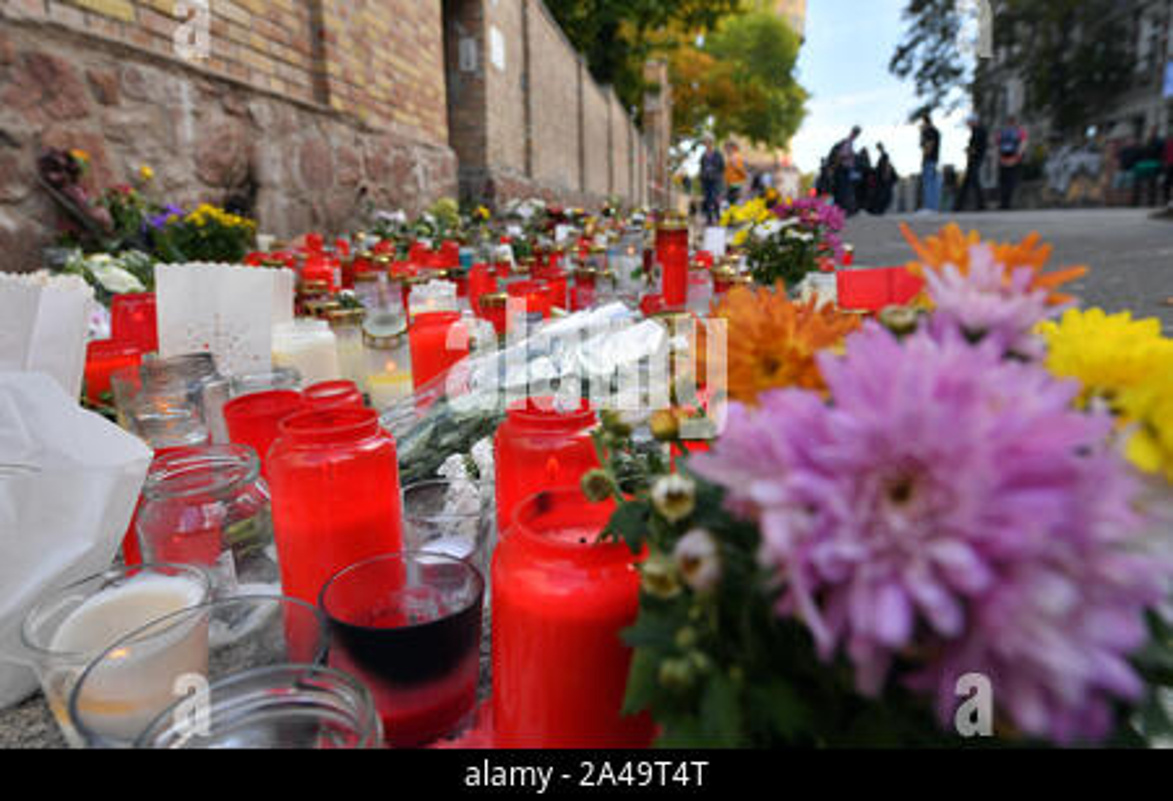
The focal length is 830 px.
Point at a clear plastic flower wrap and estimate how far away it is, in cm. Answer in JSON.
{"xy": [535, 371], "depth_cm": 63.0}
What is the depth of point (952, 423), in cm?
24.3
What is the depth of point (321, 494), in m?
0.46
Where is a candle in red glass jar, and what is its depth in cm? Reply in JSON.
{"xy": [564, 630], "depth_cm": 34.5}
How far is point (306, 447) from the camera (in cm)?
45.3
